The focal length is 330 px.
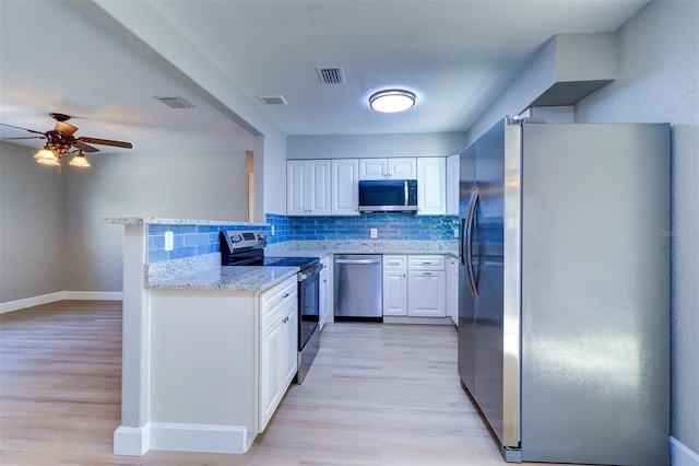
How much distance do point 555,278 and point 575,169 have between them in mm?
563

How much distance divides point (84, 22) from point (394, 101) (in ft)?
7.68

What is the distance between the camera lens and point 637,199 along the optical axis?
5.39 ft

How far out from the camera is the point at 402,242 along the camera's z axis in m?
4.67

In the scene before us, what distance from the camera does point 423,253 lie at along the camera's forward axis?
4.09m

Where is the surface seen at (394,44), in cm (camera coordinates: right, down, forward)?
(32, -132, 228)

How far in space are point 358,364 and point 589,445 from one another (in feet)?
5.43

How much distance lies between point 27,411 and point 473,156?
337 centimetres

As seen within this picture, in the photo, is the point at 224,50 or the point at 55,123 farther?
the point at 55,123

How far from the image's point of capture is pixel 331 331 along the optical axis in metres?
3.79

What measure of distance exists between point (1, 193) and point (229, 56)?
15.4ft

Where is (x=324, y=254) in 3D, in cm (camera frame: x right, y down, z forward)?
(-29, 25, 389)

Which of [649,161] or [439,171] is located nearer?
[649,161]

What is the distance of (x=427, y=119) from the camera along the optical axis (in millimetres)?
3881

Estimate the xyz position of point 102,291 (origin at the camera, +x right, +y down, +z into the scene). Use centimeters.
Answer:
(-415, 98, 547)

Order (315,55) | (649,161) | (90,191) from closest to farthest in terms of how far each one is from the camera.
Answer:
1. (649,161)
2. (315,55)
3. (90,191)

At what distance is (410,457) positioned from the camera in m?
1.71

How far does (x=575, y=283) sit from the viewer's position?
5.45ft

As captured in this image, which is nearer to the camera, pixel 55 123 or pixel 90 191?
pixel 55 123

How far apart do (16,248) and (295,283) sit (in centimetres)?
513

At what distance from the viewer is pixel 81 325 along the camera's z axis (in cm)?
401

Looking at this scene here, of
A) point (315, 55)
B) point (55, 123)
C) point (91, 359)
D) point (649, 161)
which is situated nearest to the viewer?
point (649, 161)

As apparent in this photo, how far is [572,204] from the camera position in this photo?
166cm
